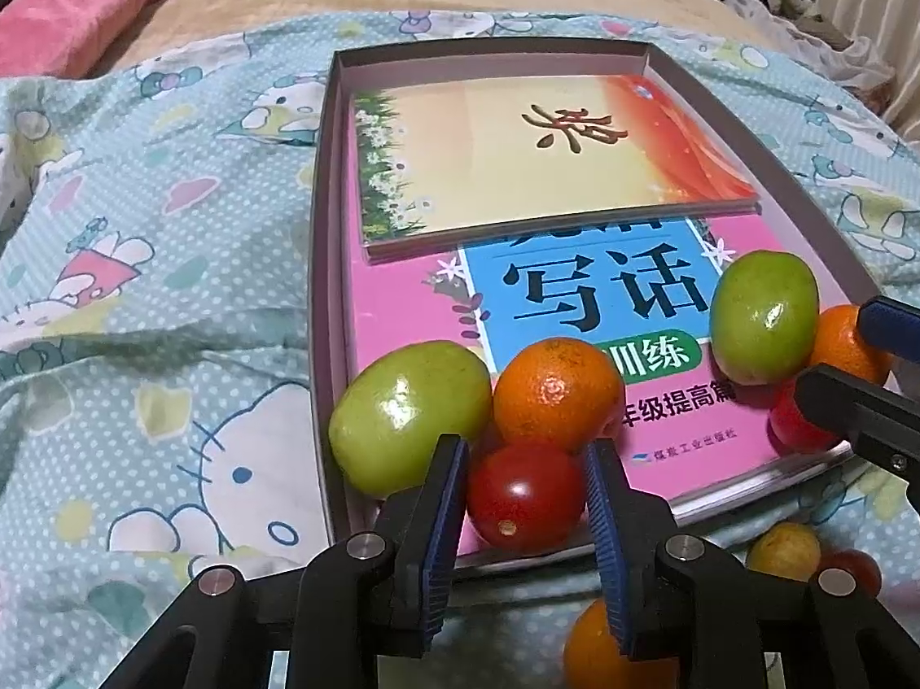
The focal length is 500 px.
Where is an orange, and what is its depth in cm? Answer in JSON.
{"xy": [558, 393], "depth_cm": 13.3}
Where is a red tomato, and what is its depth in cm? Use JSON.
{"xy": [522, 494], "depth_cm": 10.4}
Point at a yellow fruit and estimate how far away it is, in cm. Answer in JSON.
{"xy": [782, 551], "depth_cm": 13.6}
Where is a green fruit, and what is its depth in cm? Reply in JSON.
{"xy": [408, 417], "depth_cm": 12.5}
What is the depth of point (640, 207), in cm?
22.8
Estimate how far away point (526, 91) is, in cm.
28.5
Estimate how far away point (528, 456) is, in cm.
11.1
